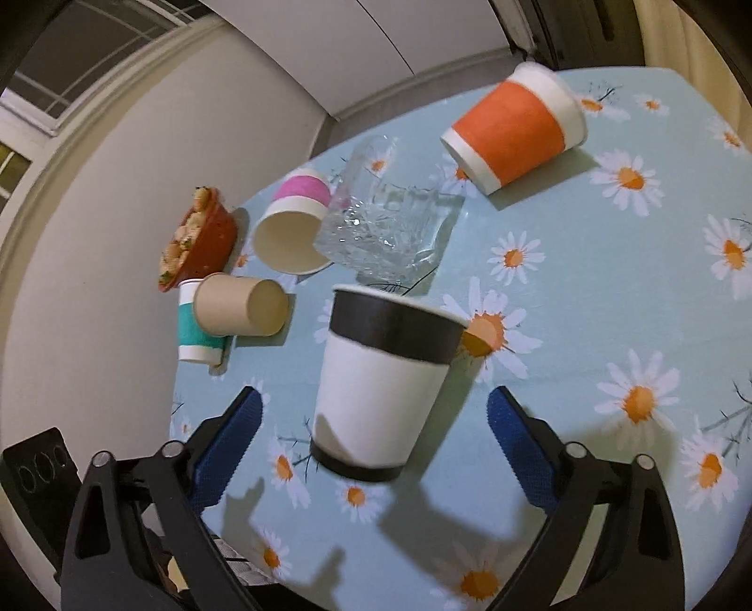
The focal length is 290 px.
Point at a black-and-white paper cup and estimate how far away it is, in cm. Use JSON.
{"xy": [390, 351], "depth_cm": 11.9}
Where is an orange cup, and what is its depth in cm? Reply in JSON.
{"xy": [531, 117], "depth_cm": 12.4}
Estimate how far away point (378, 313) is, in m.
0.120
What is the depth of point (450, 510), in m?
0.131
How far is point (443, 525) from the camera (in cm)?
12.9
